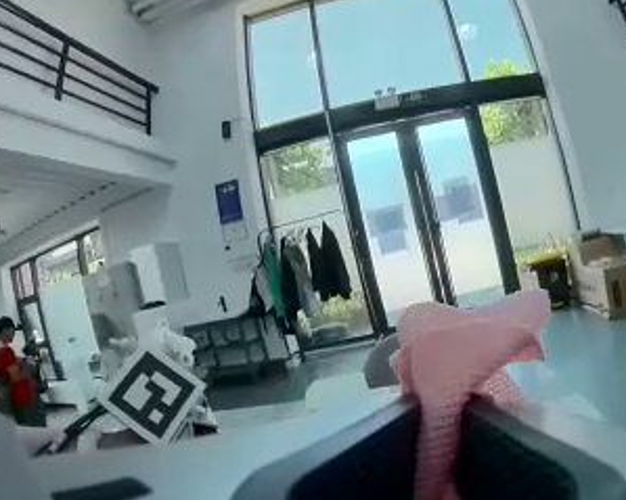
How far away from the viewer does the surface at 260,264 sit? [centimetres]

348.2 cm

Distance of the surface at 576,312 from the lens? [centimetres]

223.4 cm

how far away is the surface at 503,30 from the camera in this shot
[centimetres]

287.8 cm

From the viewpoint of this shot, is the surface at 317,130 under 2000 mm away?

No

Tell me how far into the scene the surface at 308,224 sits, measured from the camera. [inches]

135.3 in

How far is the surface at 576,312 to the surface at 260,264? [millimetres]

3267 mm

